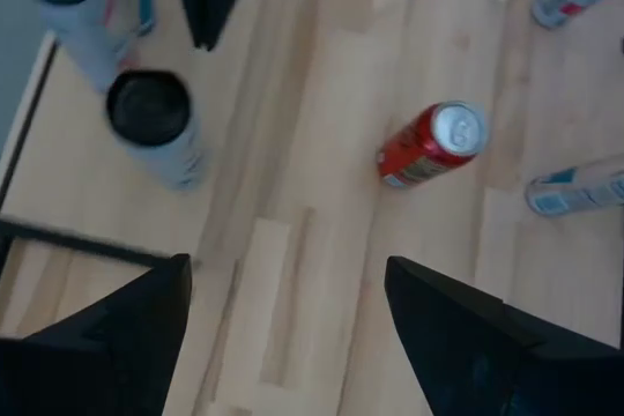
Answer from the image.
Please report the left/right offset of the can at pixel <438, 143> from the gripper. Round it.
Right: 6 in.
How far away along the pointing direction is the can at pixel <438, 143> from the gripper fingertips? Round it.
Approximately 10 in.
